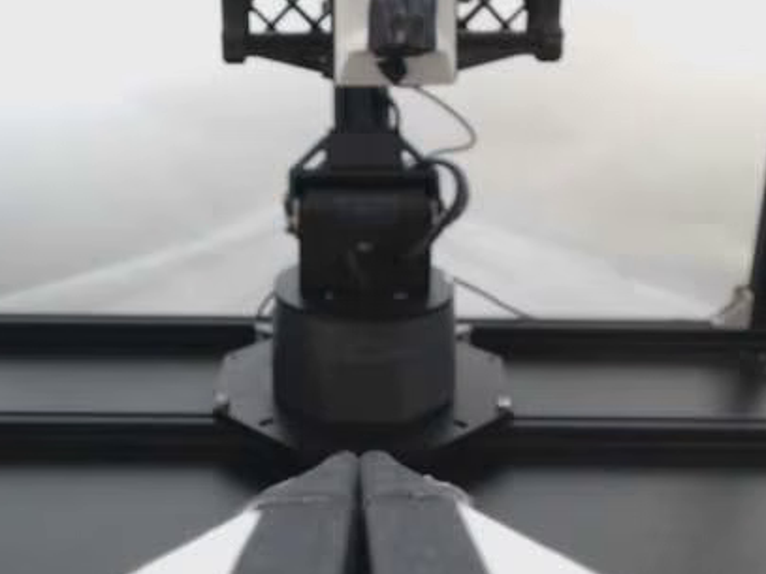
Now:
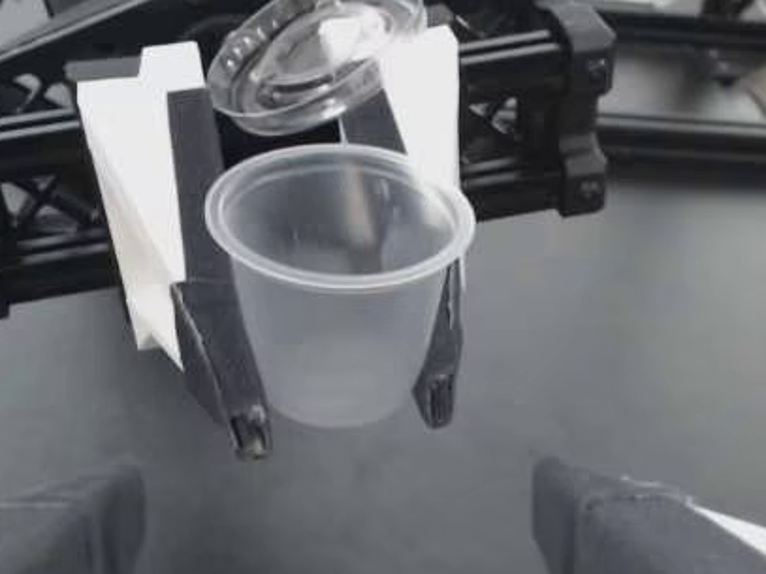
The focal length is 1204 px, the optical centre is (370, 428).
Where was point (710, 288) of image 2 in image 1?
[754, 551]
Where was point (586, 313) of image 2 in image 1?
out of view
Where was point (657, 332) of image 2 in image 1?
out of view
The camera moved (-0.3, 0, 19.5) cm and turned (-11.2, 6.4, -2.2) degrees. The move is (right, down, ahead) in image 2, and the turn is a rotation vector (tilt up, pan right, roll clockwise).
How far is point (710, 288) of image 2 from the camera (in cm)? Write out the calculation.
In image 1: (754, 551)
Lens distortion: small
Corrected for the turn = (754, 551) rotated by (11.2, -6.4, 2.2) degrees = (609, 326)
Shift in x = 609 - 710 = -101 px
Pixels from centre = 609 - 370 = 239 px
Depth = (focal length × move right - pixels from centre × move ahead) / shift = (1204 × (-0.3) - 239 × 19.5) / (-101) = (-361.2 - 4660.5) / (-101) = -5021.7 / (-101) = 49.7 cm
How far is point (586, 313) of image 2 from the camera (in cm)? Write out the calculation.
In image 1: out of view, so can't triangulate
Depth by eye ≈ 47.7 cm
